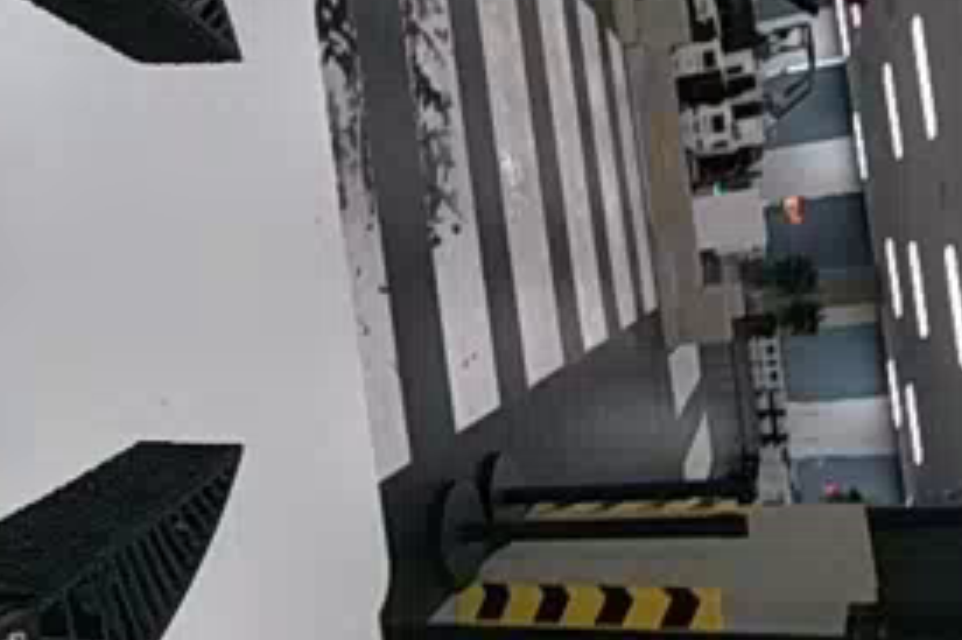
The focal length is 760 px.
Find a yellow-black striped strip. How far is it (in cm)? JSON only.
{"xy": [498, 606], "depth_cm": 229.8}
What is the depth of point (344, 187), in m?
2.06
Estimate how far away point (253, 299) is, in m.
0.52
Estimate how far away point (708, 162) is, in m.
9.88
